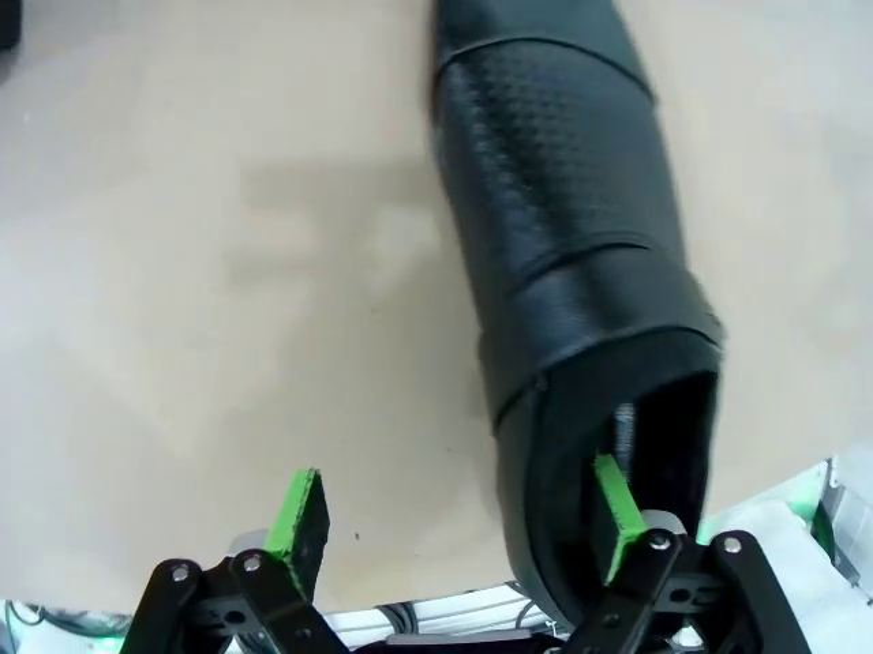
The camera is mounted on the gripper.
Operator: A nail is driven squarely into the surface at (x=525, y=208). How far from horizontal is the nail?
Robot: about 52 deg
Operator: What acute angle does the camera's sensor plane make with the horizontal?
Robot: about 17 deg
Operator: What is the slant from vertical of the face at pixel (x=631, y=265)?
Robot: about 37 deg
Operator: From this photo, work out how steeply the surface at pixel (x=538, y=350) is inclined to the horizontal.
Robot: about 65 deg
